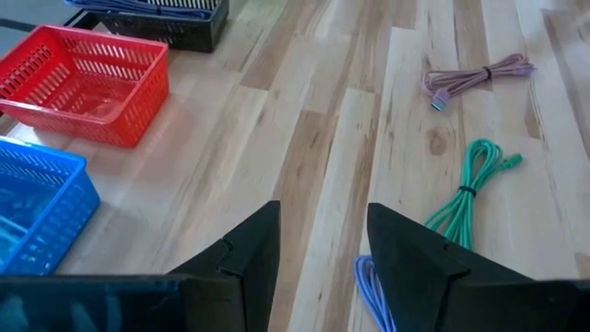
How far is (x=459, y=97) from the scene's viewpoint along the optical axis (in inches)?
14.17

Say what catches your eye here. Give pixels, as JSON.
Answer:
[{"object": "green cable", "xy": [466, 188]}]

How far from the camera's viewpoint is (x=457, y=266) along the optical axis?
6.2cm

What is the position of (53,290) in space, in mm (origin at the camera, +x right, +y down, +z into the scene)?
(-28, 14, 34)

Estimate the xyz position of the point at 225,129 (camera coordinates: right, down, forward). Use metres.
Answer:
(-0.078, -0.043, 0.325)

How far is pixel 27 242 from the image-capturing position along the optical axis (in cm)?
20.4

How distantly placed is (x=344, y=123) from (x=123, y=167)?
0.235 m

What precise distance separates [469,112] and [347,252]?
0.747ft

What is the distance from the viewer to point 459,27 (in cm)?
43.8

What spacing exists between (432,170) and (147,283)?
310 mm

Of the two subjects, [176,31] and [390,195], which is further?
[176,31]

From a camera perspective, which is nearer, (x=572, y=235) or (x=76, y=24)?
(x=572, y=235)

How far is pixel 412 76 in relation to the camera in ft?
1.238

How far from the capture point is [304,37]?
0.416m

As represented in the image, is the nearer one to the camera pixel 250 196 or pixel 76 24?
pixel 250 196

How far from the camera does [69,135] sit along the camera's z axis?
0.314 meters

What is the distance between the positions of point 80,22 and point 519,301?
0.511m

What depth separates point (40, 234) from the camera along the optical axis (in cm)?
21.3
